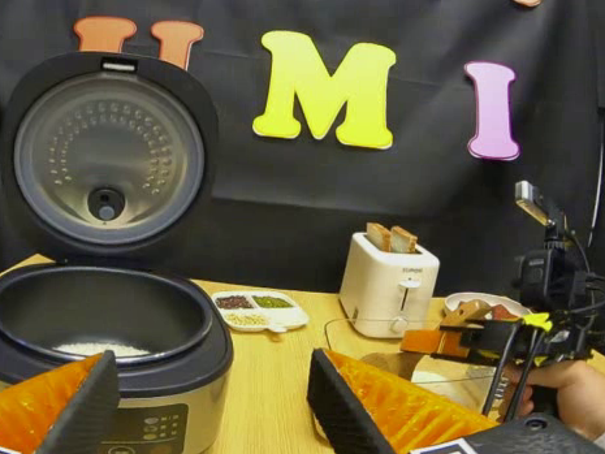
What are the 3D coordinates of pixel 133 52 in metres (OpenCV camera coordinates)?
(-0.369, -0.439, 0.794)

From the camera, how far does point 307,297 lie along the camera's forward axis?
0.825 meters

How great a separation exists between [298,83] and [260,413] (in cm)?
75.6

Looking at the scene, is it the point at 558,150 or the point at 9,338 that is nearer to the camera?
the point at 9,338

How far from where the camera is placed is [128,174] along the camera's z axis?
1.296ft

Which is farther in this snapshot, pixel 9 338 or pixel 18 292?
pixel 18 292

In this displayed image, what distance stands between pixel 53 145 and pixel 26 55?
2.119 ft

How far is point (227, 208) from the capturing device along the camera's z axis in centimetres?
90.3

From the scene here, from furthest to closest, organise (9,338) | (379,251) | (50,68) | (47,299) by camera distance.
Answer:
(379,251) > (47,299) > (50,68) > (9,338)

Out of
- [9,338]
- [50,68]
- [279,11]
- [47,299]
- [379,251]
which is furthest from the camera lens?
[279,11]

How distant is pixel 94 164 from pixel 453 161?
0.829 m

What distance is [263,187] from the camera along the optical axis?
2.992 feet

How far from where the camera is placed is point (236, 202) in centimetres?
90.5

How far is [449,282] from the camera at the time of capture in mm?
1028

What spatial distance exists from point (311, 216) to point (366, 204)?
132 mm

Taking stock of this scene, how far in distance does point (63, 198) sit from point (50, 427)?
0.353 metres

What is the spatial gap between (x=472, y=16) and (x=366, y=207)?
0.638 metres

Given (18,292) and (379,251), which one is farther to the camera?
(379,251)

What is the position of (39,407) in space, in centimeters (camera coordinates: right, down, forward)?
(-7.1, 6.3, 9.1)

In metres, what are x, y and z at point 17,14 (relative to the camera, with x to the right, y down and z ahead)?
(-0.661, -0.563, 0.689)

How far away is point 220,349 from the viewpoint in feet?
0.990

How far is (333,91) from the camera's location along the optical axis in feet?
2.947

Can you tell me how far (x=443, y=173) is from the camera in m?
0.961
